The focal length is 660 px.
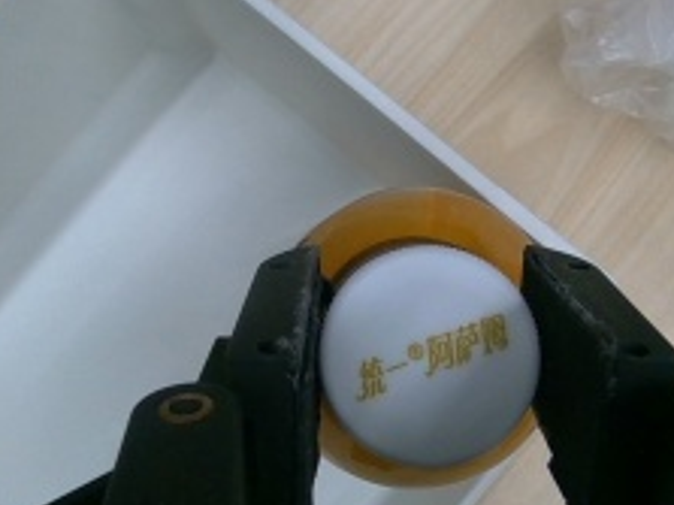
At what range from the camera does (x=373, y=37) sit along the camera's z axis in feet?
0.85

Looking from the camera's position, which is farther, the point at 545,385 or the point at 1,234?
the point at 1,234

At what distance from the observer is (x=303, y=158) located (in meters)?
0.26

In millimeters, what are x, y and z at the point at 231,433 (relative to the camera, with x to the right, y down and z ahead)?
(-11, 18, 66)

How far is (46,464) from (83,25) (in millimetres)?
166

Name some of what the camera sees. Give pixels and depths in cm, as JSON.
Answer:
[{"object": "orange bottle", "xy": [430, 358], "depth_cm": 9.0}]

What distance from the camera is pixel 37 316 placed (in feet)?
0.87

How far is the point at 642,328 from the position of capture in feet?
0.26

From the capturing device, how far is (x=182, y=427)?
0.07 m

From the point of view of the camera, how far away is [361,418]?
0.09 metres

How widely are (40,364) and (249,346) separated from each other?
8.52 inches

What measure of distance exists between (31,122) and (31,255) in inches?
2.21

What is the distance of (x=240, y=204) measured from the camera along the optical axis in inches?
10.20

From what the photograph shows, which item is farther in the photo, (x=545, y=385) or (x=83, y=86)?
(x=83, y=86)

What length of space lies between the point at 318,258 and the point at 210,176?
161 millimetres

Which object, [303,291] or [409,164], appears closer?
[303,291]

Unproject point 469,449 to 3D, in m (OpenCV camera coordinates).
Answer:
(0.018, 0.027, 0.089)

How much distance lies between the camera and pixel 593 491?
0.249 ft
